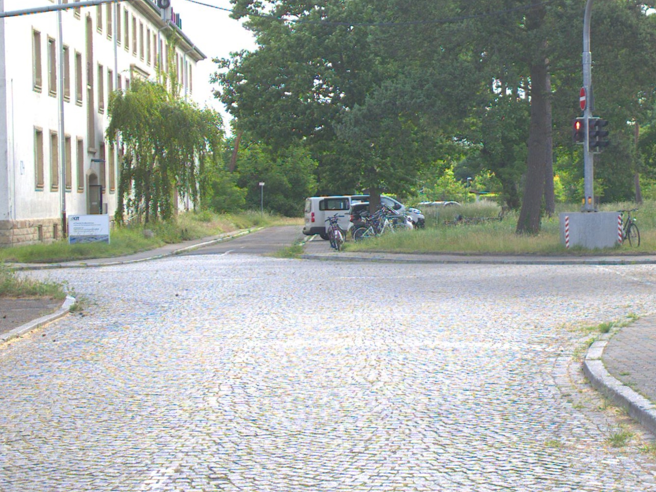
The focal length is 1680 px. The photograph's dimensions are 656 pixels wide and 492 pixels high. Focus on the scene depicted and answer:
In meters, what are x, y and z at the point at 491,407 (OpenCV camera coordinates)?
(1.21, 1.19, 12.41)

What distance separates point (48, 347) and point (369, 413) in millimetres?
7422

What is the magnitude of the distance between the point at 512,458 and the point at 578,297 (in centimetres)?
1540

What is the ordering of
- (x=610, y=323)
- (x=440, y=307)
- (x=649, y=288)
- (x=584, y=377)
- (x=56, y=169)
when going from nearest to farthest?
1. (x=584, y=377)
2. (x=610, y=323)
3. (x=440, y=307)
4. (x=649, y=288)
5. (x=56, y=169)

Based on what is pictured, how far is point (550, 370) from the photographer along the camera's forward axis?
50.4ft

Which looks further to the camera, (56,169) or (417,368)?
(56,169)

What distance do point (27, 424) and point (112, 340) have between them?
24.0 feet

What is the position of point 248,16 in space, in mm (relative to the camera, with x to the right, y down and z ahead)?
(-2999, -8599, 63502)

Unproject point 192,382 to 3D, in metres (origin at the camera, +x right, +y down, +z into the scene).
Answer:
(-1.13, 1.13, 14.10)

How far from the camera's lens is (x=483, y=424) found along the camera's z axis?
37.6ft

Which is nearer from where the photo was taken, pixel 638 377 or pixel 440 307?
pixel 638 377

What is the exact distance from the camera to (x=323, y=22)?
199 feet

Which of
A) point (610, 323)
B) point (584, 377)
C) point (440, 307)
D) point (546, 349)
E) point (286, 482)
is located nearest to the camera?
point (286, 482)

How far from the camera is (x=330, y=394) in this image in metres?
13.2

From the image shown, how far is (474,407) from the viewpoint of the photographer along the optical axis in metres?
12.3

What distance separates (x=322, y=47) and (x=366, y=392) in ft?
156

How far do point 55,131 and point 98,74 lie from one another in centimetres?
967

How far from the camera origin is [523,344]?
1789 cm

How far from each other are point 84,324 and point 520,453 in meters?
12.4

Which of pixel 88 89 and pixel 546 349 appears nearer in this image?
pixel 546 349

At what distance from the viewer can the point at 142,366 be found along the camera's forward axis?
15.9m

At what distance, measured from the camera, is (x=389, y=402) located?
12748 millimetres

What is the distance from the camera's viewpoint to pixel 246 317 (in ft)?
71.0
